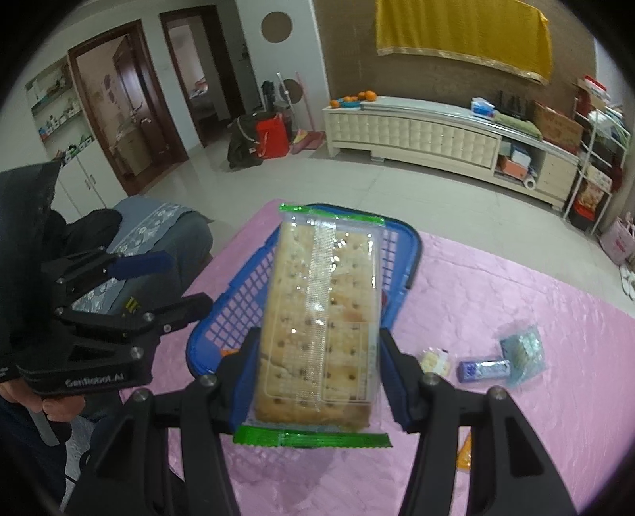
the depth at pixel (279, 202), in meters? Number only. 0.555
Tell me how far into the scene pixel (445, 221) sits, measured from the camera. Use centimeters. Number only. 103.0
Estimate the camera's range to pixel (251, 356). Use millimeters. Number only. 90
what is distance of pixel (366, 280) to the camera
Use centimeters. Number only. 11.6
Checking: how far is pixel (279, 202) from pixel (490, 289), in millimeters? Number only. 478
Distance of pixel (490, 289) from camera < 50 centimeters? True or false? true
